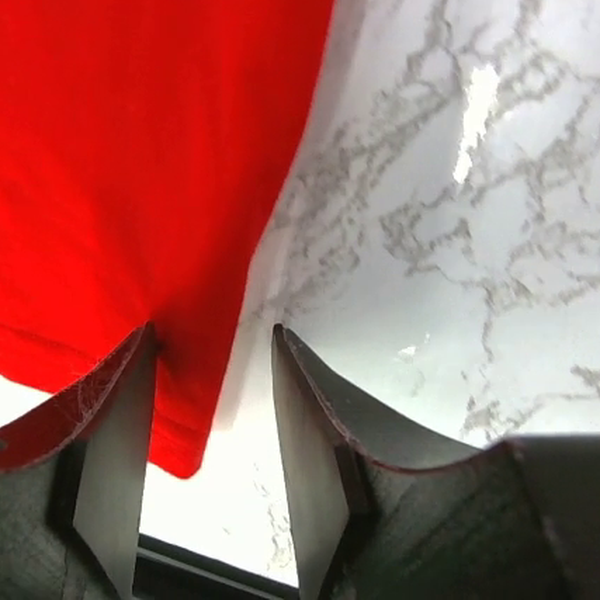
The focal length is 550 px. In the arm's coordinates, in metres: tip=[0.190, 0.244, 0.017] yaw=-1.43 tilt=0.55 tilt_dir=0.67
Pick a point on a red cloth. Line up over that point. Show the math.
Red cloth: at (40, 125)
Spot straight below the gripper: (213, 338)
Offset right in the picture: about -0.047 m
Offset up in the picture: about 0.055 m
Picture right, in the arm's axes = (cos(yaw), sin(yaw)) = (cos(-1.43), sin(-1.43)) = (0.140, -0.990)
Picture up, in the arm's axes = (-sin(yaw), cos(yaw)) = (0.990, 0.140)
Move = offset right * picture right + offset up * picture up = -0.047 * (0.140, -0.990) + 0.055 * (0.990, 0.140) = (0.048, 0.054) m
New position = tip + move = (0.190, 0.244) + (0.048, 0.054) = (0.238, 0.298) m
Length of the move = sqrt(0.048^2 + 0.054^2) = 0.072 m
Already lined up (within 0.02 m)? 0.072 >= 0.02, so no
